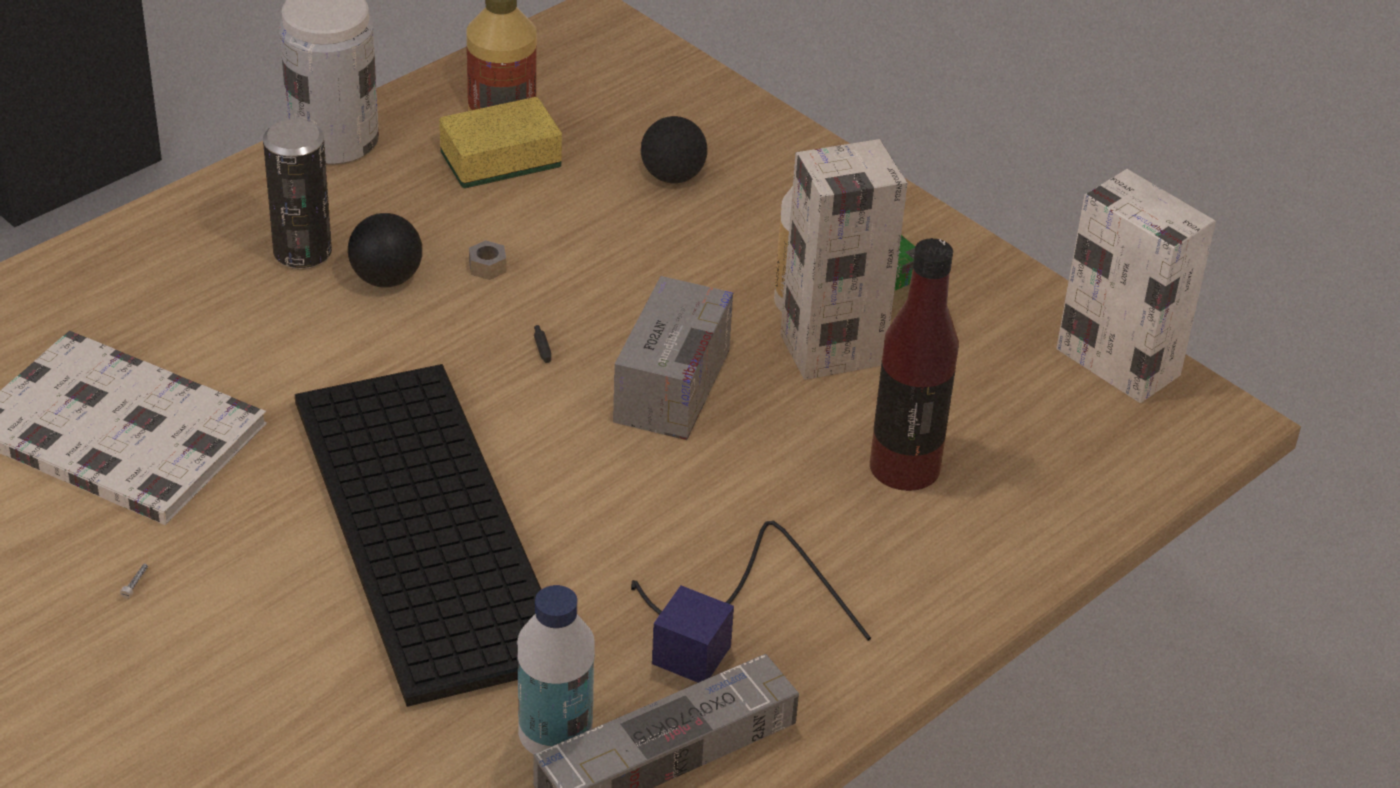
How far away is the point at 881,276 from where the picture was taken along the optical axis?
2100 mm

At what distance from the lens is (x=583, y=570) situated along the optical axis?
6.463 ft

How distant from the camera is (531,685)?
1.777m

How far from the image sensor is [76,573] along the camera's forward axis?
1944 mm

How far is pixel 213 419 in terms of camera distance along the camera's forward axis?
81.19 inches

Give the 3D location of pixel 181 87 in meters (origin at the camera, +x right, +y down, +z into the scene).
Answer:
(-0.779, -0.461, 3.717)

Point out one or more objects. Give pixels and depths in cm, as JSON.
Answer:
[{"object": "ball", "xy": [385, 250], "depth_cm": 217.7}, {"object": "box", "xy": [672, 357], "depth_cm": 206.5}]

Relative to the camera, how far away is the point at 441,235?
89.89 inches

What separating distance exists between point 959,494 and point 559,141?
0.559 metres

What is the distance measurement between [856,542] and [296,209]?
0.589 meters

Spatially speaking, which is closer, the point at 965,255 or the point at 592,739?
the point at 592,739

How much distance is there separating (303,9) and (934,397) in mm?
721

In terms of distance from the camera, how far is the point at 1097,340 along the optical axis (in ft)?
7.065

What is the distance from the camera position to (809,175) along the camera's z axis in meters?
2.041

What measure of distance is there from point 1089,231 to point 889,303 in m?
0.180

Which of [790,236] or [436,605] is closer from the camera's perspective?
[436,605]

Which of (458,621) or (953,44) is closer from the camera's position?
(458,621)

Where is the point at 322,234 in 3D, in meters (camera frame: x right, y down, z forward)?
(-0.339, -0.143, 2.219)
